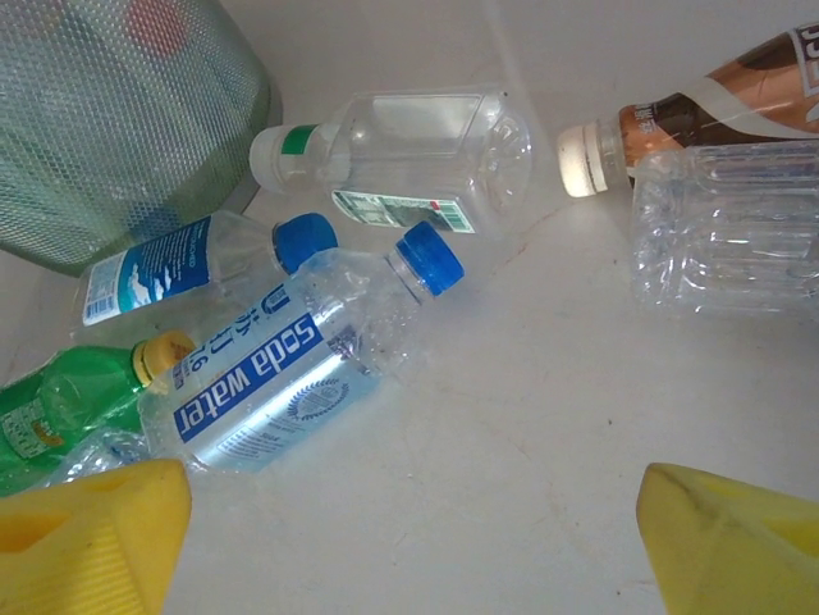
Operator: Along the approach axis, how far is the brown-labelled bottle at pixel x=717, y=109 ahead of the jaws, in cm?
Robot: Roughly 13.9 centimetres ahead of the tips.
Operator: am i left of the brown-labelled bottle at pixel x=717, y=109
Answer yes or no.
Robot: Yes.
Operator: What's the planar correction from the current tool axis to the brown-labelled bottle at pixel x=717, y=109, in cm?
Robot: Move the gripper 11.8 centimetres to the right and 5.4 centimetres up.
